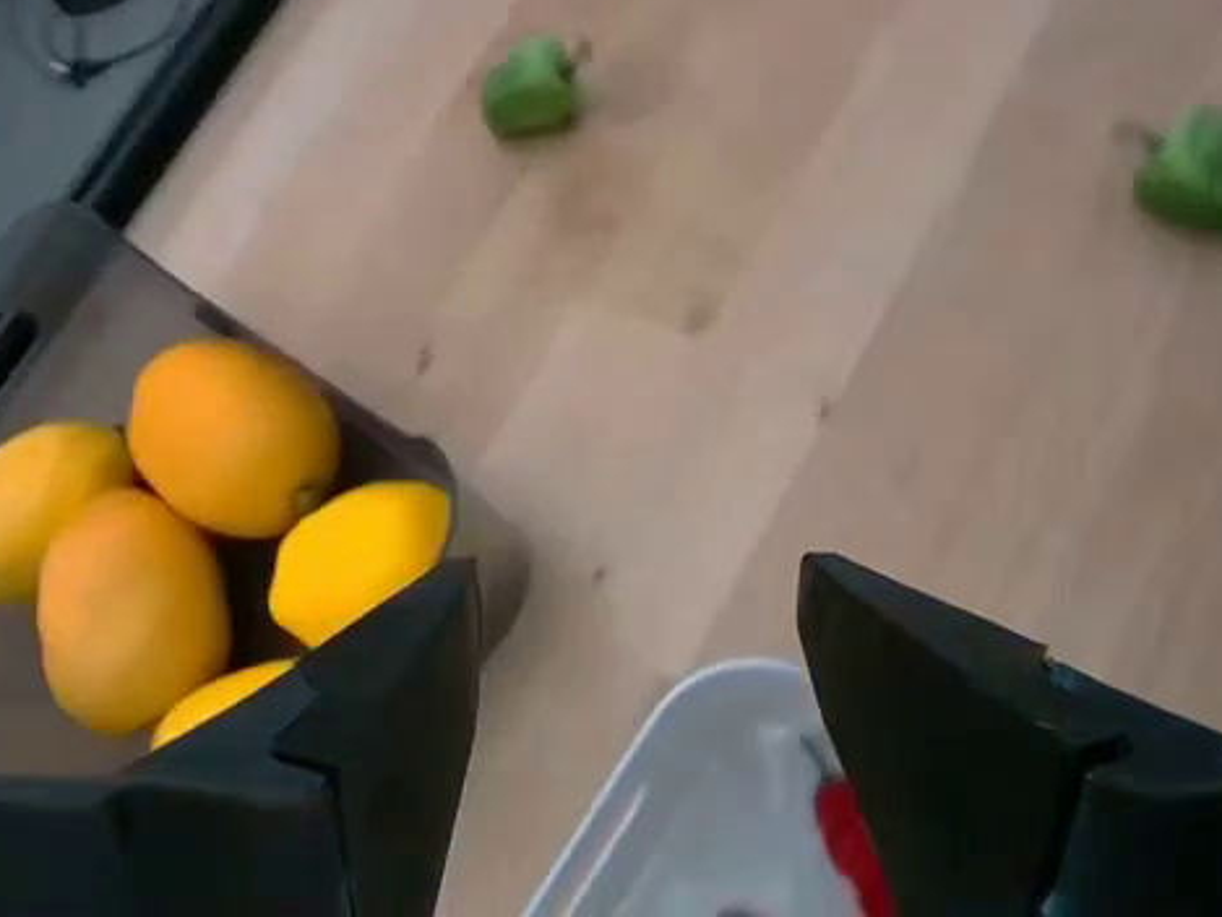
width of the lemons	6.8cm.
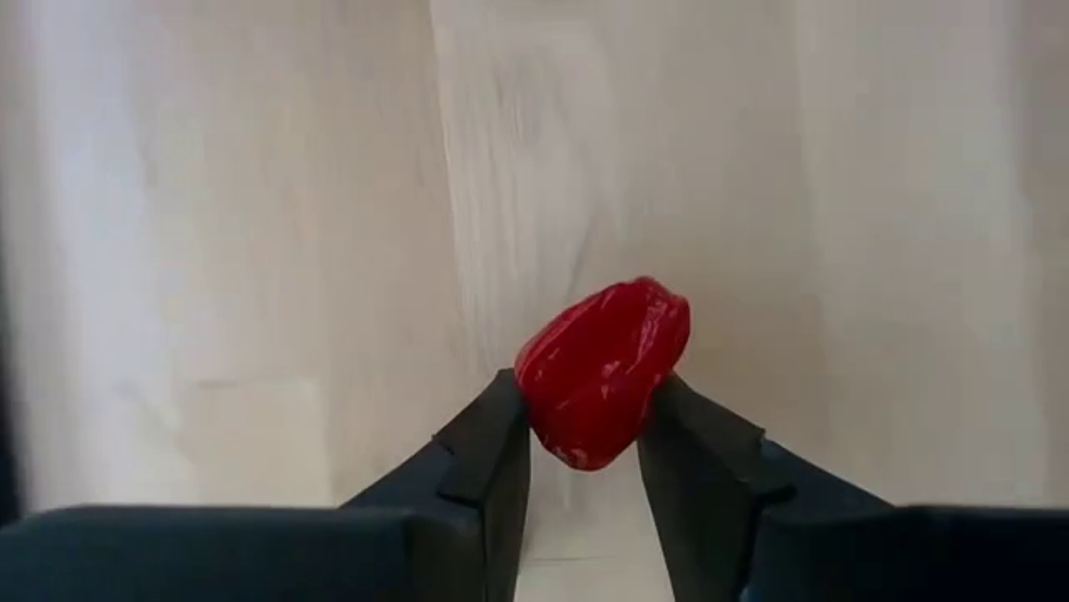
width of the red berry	2.3cm.
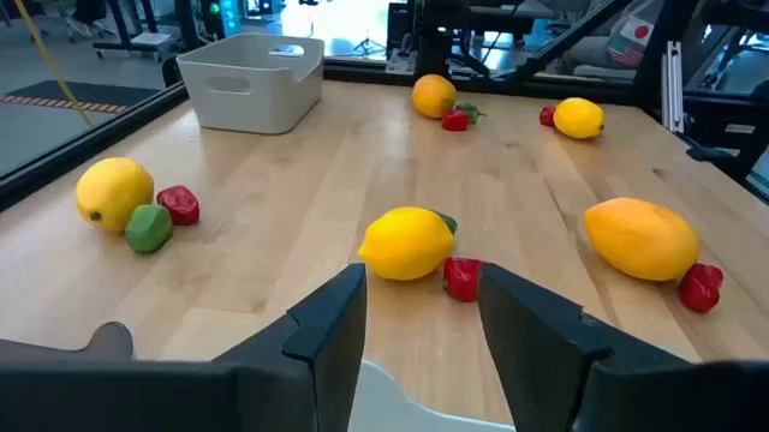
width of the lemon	6.4cm.
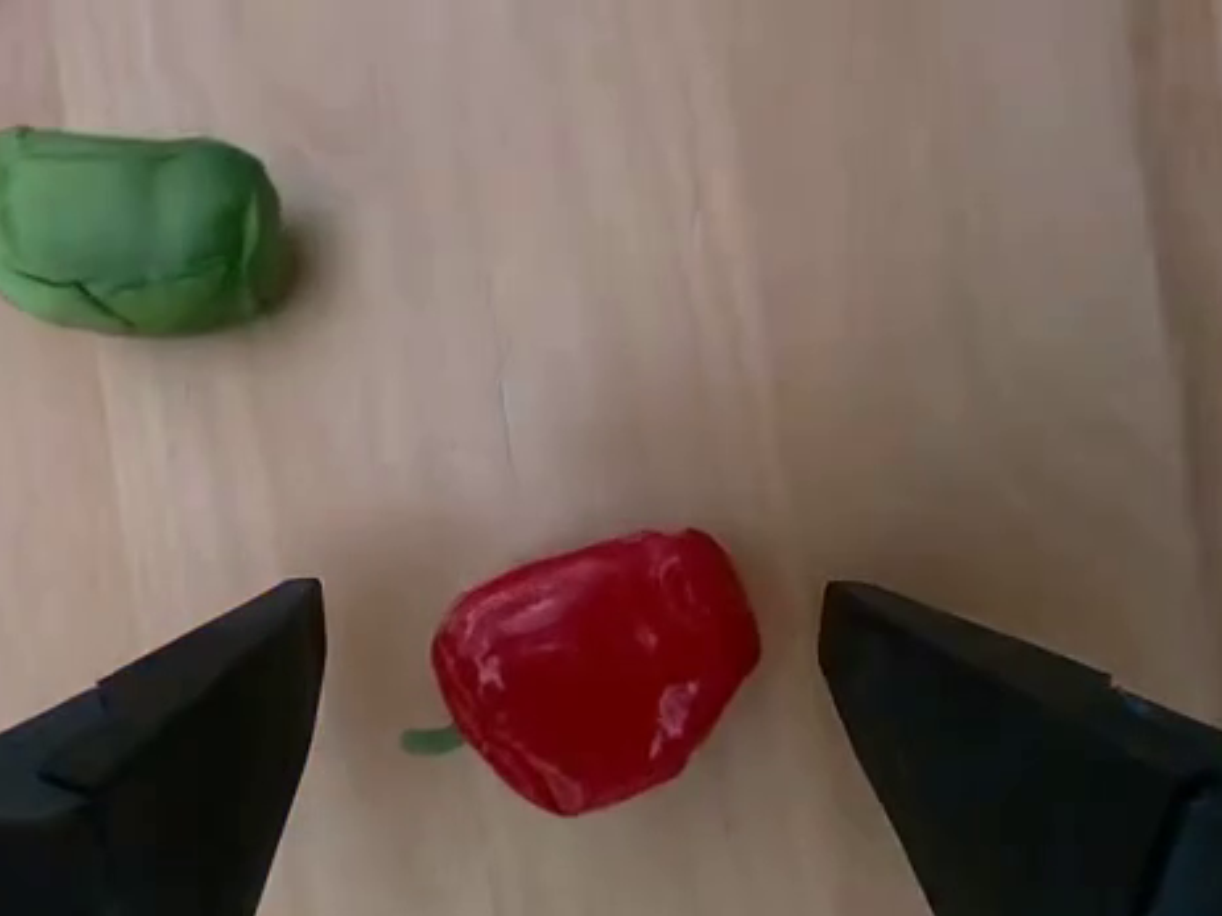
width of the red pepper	2.8cm.
